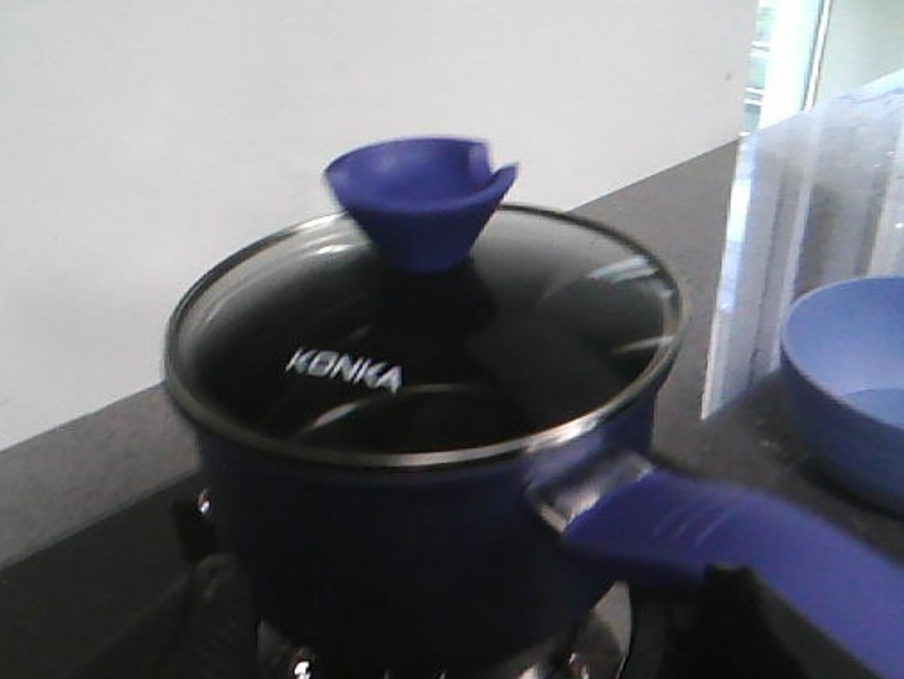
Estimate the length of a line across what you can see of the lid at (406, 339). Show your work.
True size ≈ 16.1 cm
Edge pixels: (169, 352), (679, 325)
Apparent size = √((679 − 169)² + (352 − 325)²) = 511 px
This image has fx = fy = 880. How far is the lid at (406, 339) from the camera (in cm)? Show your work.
Distance = focal length × true size ÷ apparent size = 880 × 16.1 ÷ 511 = 27.7 cm
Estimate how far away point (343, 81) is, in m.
0.54
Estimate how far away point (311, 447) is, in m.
0.24
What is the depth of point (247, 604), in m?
0.10
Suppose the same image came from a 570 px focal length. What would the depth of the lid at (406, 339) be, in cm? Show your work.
Distance = focal length × true size ÷ apparent size = 570 × 16.1 ÷ 511 = 18.0 cm
